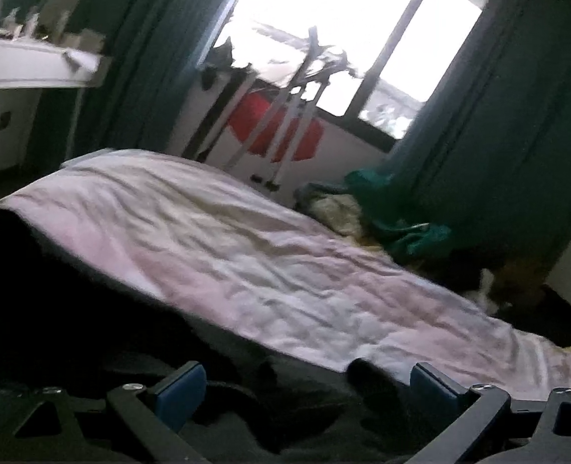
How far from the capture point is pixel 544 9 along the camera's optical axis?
1430mm

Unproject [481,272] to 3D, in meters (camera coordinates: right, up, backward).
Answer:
(0.905, -0.171, -1.566)

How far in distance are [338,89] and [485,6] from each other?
95.3 centimetres

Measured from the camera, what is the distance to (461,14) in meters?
1.750

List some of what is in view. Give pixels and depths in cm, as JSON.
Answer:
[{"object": "folding rack", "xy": [296, 111], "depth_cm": 141.9}, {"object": "black garment", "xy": [56, 320], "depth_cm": 23.0}, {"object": "pale pink sheet", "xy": [285, 270], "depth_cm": 57.5}]

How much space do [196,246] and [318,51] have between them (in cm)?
105.2

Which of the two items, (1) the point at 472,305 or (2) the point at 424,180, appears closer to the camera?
(1) the point at 472,305

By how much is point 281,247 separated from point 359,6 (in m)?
1.815

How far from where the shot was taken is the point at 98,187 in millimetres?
498

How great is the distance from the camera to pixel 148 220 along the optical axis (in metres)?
0.493

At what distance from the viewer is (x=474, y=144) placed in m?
1.725

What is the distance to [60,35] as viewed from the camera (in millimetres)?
1346

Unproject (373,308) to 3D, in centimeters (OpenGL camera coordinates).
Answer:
(14.7, -12.7, -60.7)

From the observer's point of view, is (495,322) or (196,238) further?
(495,322)

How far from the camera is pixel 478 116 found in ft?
5.518

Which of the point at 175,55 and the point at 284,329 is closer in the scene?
the point at 284,329

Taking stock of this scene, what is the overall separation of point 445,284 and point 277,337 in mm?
1257

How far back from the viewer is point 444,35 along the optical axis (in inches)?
71.18
